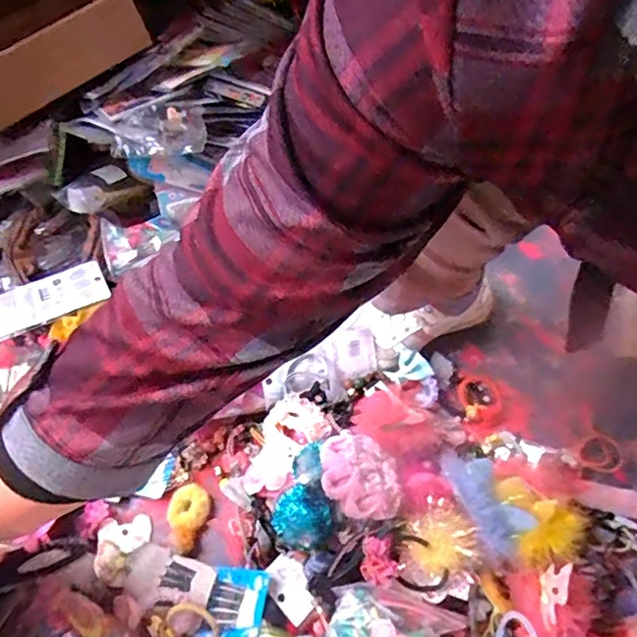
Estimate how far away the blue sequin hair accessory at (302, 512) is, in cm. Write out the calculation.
Edges: (301, 482), (301, 549)
Physical size ≈ 6.6 cm
Apparent size = 549 - 482 = 67 px
Focal length ≈ 550 px
Depth = focal length · physical size / apparent size = 550 · 6.6 / 67 = 54.2 cm
